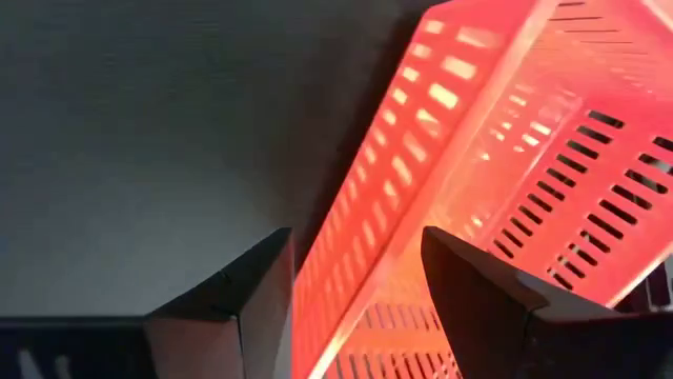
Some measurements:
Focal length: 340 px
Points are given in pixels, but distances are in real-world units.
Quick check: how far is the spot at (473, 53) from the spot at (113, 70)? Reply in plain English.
The distance is about 0.100 meters.
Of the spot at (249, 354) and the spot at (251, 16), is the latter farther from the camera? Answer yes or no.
yes
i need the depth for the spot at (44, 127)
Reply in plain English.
0.103 meters from the camera.
